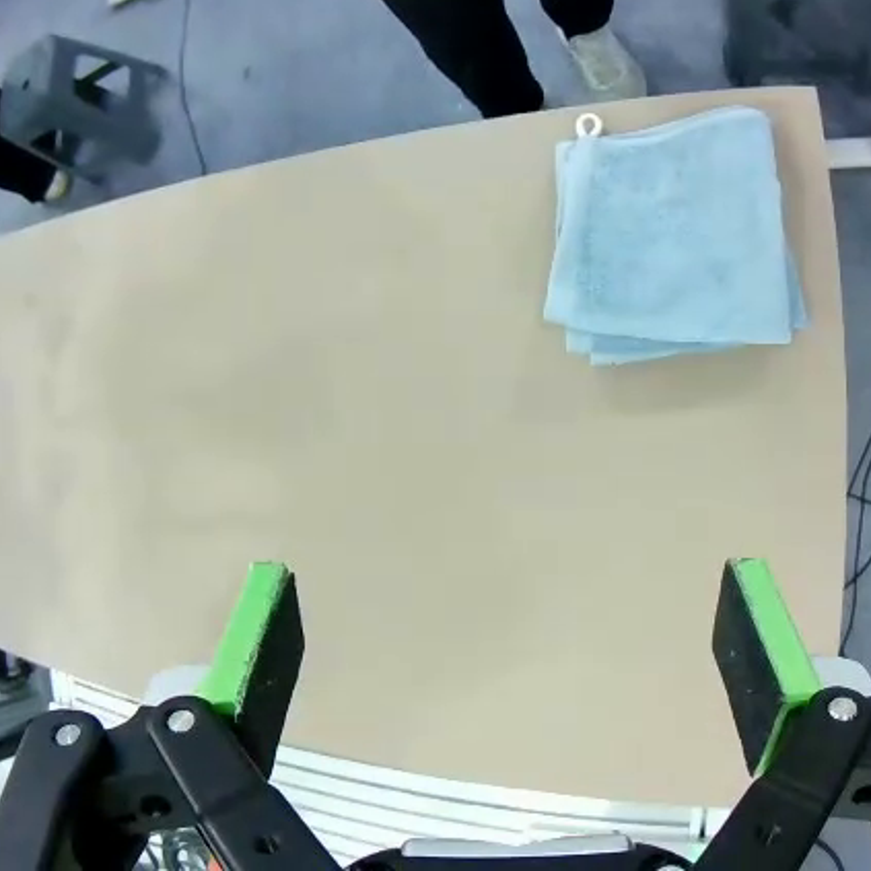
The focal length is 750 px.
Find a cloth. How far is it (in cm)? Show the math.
Pixel: (672, 262)
Opposite edges: (553, 264), (782, 220)
Size in pixels = sqrt((782 - 553)^2 + (264 - 220)^2) = 233 px
Physical size ≈ 18.2 cm
Distance = focal length * physical size / size in pixels = 750 * 18.2 / 233 = 58.6 cm
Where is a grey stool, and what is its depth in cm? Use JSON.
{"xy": [58, 110], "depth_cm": 168.9}
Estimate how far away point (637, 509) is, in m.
0.582
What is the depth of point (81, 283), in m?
0.834
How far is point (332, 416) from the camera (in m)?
0.688
